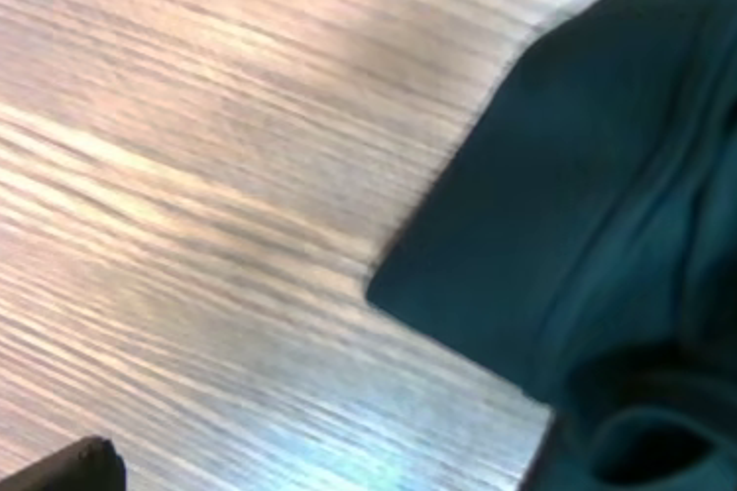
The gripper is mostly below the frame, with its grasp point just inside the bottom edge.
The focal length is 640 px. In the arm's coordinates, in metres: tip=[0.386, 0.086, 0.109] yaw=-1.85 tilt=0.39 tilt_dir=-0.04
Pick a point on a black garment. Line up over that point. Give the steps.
Black garment: at (730, 319)
Going straight down, the gripper lands at: (462, 326)
Offset right in the picture: about 0.082 m
Offset up in the picture: about 0.006 m
Picture right, in the arm's axes = (cos(yaw), sin(yaw)) = (cos(-1.85), sin(-1.85)) = (-0.276, -0.961)
Picture up, in the arm's axes = (-sin(yaw), cos(yaw)) = (0.961, -0.276)
Move = offset right * picture right + offset up * picture up = 0.082 * (-0.276, -0.961) + 0.006 * (0.961, -0.276) = (-0.017, -0.080) m
Target = tip + move = (0.386, 0.086) + (-0.017, -0.080) = (0.369, 0.006) m
Length of the move = sqrt((-0.017)^2 + (-0.080)^2) = 0.082 m
Lined up to begin with (within 0.02 m)? 0.082 >= 0.02, so no
